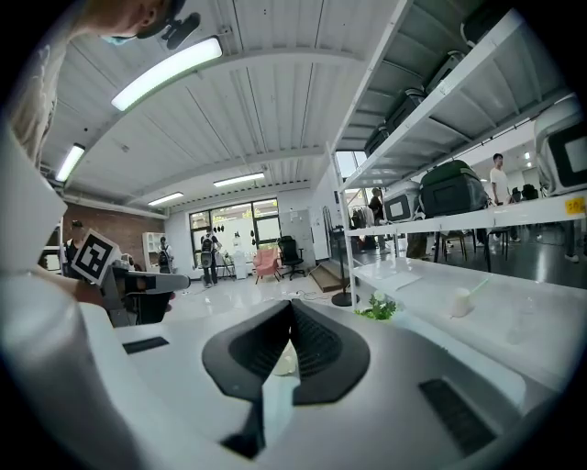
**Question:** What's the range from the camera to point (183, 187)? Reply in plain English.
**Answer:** Somewhere near 328 centimeters.

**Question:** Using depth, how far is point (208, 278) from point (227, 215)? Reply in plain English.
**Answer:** Just about 212 centimeters.

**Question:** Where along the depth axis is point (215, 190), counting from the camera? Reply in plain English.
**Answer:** Estimated at 401 centimeters.

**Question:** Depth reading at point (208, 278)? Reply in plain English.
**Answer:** Roughly 338 centimeters.

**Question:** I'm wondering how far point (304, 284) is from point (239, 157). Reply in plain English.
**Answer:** Looks like 308 centimeters.

